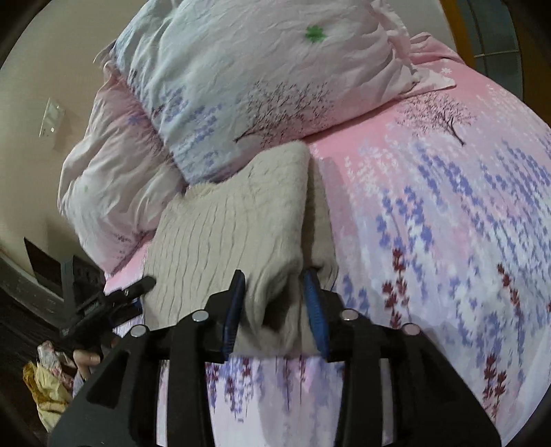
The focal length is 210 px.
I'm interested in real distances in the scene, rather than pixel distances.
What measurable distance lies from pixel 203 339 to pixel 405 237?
0.495 feet

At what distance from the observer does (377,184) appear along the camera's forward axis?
180mm

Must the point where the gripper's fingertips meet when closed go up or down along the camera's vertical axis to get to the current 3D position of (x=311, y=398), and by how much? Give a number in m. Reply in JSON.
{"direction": "down", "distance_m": 0.090}

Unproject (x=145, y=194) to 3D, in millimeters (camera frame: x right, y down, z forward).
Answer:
(-253, -58, 354)

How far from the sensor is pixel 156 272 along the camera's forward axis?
0.231 meters

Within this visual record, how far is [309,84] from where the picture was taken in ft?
0.665

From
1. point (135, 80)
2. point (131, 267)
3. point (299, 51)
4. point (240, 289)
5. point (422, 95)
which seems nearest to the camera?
point (240, 289)

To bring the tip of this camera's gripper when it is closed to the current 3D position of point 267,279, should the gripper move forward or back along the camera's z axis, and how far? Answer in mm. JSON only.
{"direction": "back", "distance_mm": 21}

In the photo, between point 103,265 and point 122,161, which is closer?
point 122,161

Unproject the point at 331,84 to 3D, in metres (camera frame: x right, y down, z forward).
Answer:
(0.065, -0.163, 0.200)

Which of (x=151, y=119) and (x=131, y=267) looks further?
(x=131, y=267)

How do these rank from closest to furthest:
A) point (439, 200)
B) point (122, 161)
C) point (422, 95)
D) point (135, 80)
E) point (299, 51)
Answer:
point (439, 200) → point (299, 51) → point (422, 95) → point (135, 80) → point (122, 161)

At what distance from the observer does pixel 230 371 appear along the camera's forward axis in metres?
0.161

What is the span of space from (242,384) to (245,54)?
0.342m

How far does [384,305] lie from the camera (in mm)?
125

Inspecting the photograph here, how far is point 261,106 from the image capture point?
0.754ft

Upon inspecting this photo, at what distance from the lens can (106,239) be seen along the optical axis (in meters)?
0.411

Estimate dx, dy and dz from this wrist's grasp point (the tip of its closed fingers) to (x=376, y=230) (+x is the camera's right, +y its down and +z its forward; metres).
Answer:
(0.082, -0.031, 0.030)

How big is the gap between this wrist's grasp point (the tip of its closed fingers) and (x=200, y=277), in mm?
78

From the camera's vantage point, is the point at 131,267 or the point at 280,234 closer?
the point at 280,234

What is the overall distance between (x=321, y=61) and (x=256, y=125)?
117mm

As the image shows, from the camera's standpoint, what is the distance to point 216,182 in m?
0.333

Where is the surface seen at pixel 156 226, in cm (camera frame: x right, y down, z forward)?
(-24.5, 0.3, 39.0)

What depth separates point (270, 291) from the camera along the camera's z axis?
110mm

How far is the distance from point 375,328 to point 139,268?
19.44 inches

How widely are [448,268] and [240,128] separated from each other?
27.2 centimetres

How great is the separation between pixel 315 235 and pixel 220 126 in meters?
0.195
